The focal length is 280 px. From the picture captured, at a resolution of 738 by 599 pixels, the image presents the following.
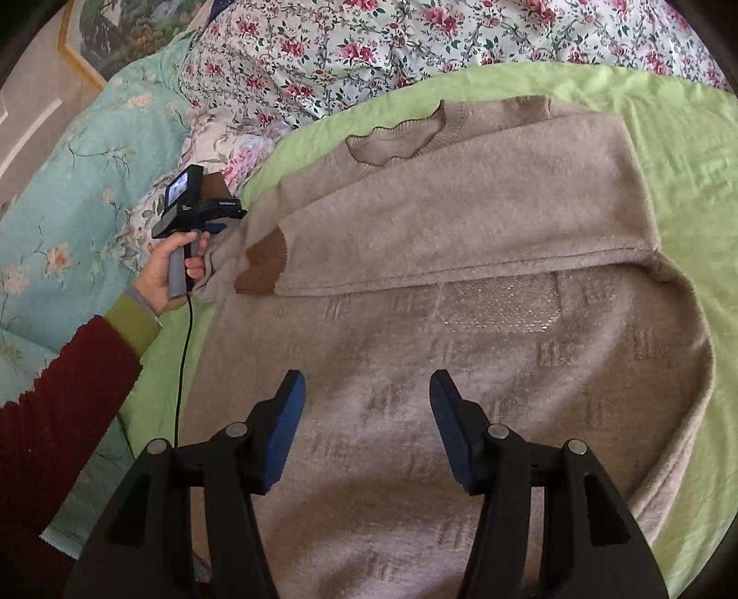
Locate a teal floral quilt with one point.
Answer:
(68, 185)

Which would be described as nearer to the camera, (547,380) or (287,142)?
(547,380)

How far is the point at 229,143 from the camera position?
0.471 metres

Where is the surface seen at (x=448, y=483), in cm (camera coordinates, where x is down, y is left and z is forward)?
(9.4, -4.3, 12.3)

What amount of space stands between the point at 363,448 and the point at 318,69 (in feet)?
1.653

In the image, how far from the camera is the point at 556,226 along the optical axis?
0.504 feet

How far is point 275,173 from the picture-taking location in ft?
1.411

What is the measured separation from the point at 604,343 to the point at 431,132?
262 mm

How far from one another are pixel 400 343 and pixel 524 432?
9.5 centimetres

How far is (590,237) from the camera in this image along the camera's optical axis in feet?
0.449

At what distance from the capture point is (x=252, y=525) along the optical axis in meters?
0.045

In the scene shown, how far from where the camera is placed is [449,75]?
0.963ft

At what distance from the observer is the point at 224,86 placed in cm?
41.5

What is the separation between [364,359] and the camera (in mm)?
187

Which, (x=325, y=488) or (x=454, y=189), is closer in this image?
(x=325, y=488)

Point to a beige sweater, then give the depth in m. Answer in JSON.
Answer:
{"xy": [461, 257], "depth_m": 0.181}

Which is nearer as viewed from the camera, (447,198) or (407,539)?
(407,539)

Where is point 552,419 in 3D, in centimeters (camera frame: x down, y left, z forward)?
(5.9, -9.5, 11.4)

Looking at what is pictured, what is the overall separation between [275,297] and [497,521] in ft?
0.880

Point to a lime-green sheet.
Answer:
(683, 138)
